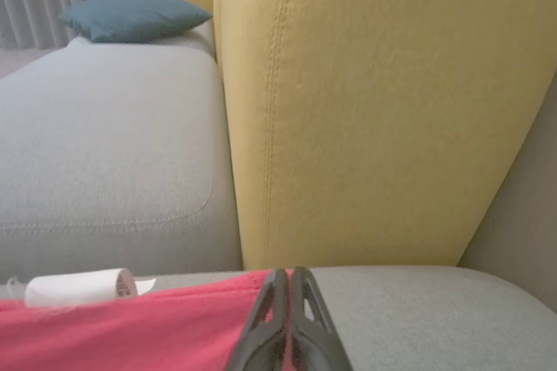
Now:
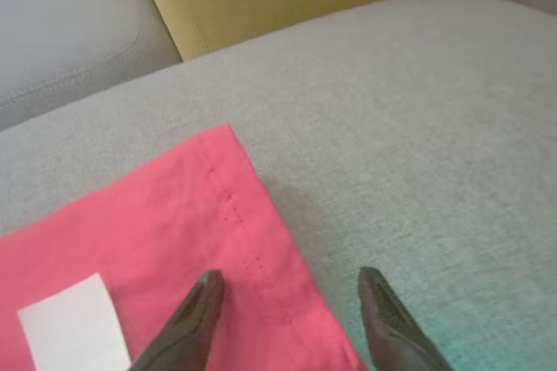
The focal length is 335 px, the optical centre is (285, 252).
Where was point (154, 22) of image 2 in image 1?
[225, 188]
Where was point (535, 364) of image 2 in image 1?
out of view
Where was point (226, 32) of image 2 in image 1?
[288, 240]
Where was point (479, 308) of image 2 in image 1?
out of view
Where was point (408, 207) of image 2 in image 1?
out of view
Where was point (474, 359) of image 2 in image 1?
out of view
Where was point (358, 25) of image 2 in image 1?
[418, 319]
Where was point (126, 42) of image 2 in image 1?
[194, 206]
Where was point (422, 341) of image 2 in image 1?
on the gripper
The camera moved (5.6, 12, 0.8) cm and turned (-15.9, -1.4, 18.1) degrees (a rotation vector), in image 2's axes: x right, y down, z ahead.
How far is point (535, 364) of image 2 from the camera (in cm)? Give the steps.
Same point in image 1: out of view, so can't triangulate
Depth by eye ≈ 10.0 cm
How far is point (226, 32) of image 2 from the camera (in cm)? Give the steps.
Same point in image 1: (288, 240)
Lens distortion: small
Without the rotation = (288, 240) rotated by (15.9, 1.4, -18.1) degrees = (277, 143)
Shift in y = 143 − 32 = 111 px
Pixels from centre = 143 − 252 = -109 px
Depth = (focal length × move down − pixels from centre × move ahead) ÷ shift = (335 × 12 − (-109) × 0.8) ÷ 111 = (4020 − (-87.2)) ÷ 111 = 4107.2 ÷ 111 = 37.0 cm
